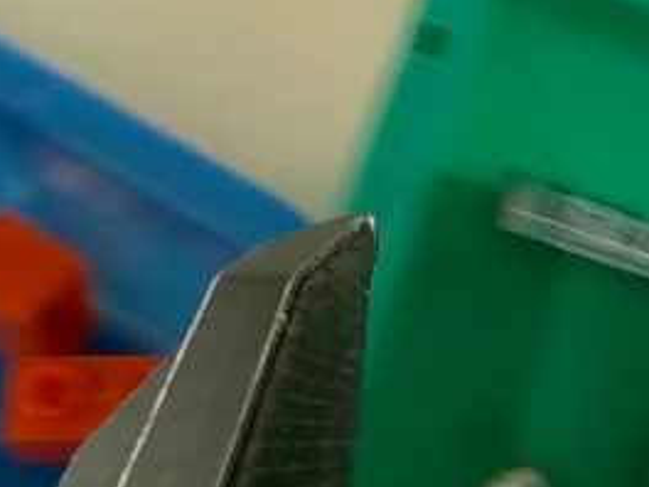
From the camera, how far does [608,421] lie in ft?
0.676

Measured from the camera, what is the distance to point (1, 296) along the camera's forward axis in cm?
17.8

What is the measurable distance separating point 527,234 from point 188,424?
152 mm

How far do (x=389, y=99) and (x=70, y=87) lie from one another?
0.057m

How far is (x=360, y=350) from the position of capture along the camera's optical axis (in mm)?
94

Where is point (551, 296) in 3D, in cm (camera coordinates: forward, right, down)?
(21.1, 5.1, 1.2)

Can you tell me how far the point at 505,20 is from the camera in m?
0.172

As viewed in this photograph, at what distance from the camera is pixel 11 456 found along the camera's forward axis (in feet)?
0.627

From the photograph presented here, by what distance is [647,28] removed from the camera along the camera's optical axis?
16.6 centimetres

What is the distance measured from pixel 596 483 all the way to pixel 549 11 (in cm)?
10.0

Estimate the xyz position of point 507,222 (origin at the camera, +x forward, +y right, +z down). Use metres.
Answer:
(0.207, 0.040, -0.005)

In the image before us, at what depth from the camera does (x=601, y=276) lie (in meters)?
0.213

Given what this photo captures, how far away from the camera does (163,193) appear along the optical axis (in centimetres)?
18.3

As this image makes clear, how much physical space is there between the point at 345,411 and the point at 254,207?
9.6 cm

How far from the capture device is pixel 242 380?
69 mm

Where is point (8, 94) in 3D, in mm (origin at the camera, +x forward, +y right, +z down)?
(182, -56, -27)
